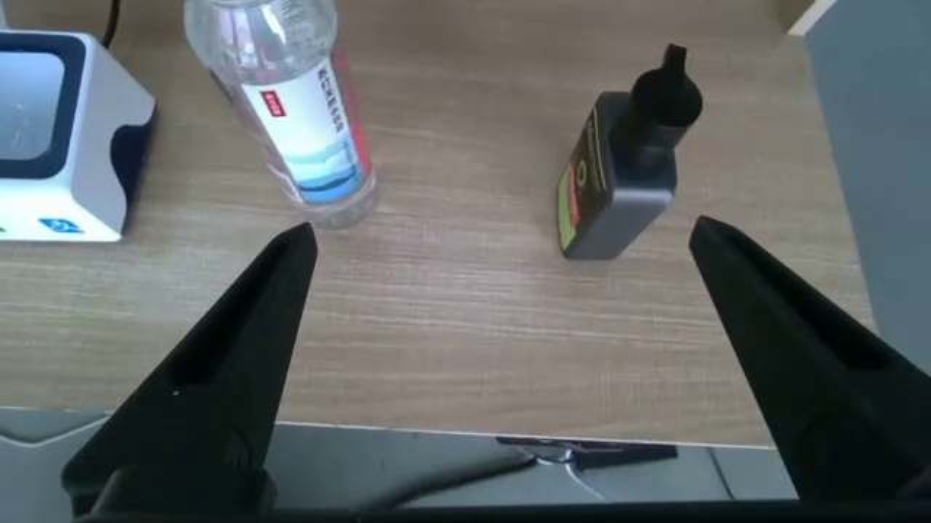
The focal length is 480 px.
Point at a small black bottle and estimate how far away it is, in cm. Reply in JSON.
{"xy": [618, 183], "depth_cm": 22.5}
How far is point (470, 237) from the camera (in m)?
0.322
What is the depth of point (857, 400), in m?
0.068
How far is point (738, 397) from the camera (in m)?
0.295
